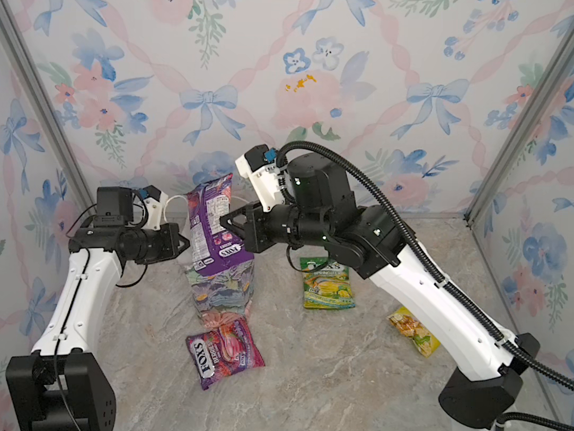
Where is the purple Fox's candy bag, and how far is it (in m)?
(226, 349), 0.912 m
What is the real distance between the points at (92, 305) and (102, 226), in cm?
19.0
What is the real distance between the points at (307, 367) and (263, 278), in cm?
27.5
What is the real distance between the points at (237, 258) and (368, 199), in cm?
69.5
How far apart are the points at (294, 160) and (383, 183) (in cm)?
75.4
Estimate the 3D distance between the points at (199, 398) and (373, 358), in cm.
41.5
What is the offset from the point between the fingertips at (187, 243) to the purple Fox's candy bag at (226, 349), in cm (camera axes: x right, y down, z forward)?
7.8, 24.2, 6.3
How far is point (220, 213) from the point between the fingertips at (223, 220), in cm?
1.2
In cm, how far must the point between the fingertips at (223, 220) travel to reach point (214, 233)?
3.3
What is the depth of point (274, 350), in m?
0.952
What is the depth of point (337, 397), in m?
0.881
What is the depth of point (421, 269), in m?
0.471
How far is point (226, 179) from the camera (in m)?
0.662
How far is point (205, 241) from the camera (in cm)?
68.9
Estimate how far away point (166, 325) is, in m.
0.993
